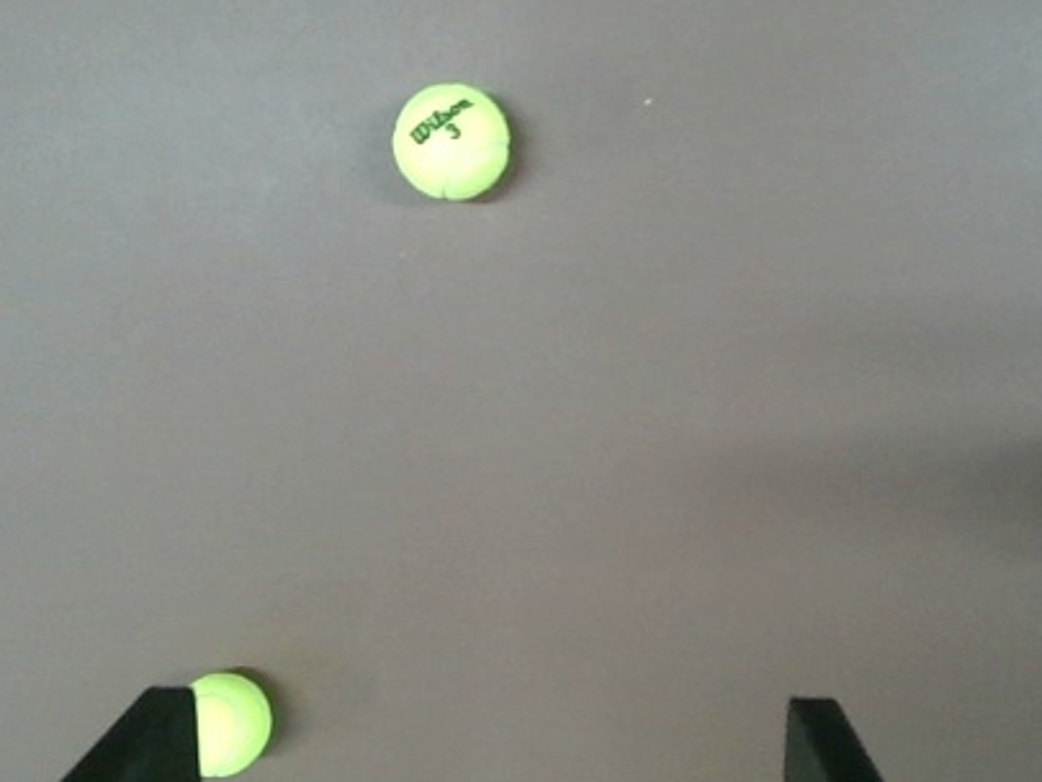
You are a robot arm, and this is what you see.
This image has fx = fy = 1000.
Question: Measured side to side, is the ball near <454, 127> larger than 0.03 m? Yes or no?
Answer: yes

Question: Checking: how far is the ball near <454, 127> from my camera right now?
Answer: The depth of the ball near <454, 127> is 57.4 cm.

